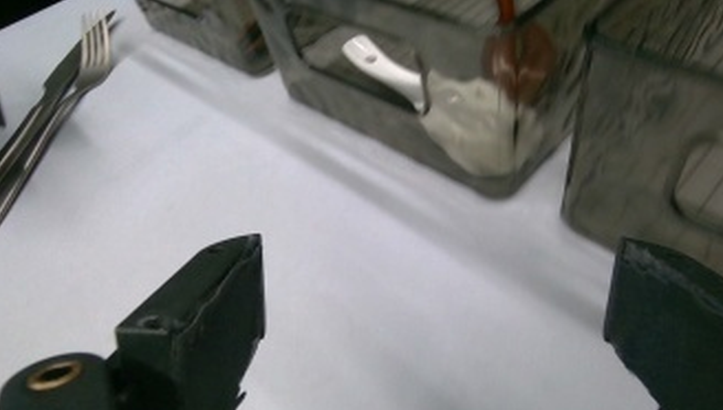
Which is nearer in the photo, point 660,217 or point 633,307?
point 633,307

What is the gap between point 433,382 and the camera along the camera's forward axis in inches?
5.93

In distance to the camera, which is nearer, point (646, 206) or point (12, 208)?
point (646, 206)

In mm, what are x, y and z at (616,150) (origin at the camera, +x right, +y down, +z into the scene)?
(75, -16, 137)

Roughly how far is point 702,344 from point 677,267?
0.01 meters

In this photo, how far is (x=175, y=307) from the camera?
6.8 centimetres

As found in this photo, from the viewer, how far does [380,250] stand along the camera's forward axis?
0.626 ft

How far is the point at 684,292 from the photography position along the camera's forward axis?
0.235 ft

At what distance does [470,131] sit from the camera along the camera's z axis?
0.18 metres

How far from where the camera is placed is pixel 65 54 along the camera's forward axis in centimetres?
39.2

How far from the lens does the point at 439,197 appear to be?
0.20 m

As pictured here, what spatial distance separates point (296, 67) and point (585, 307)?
174 millimetres

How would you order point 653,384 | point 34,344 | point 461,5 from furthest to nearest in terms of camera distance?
point 461,5 > point 34,344 > point 653,384

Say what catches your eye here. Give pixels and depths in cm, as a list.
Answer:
- fork (87, 47): 37.3 cm

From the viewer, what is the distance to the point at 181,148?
0.27 m

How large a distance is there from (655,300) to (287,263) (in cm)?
14.4

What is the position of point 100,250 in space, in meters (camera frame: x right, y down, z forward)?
(-0.122, 0.021, 0.231)

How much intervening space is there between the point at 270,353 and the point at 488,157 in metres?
0.11
